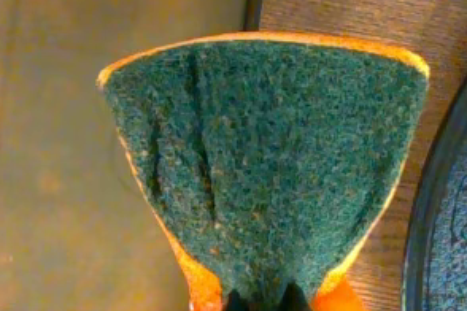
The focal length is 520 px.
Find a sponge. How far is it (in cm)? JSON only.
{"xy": [267, 116], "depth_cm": 8.8}
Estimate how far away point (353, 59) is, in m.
0.091
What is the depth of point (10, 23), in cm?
22.0
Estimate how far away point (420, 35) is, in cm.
22.3
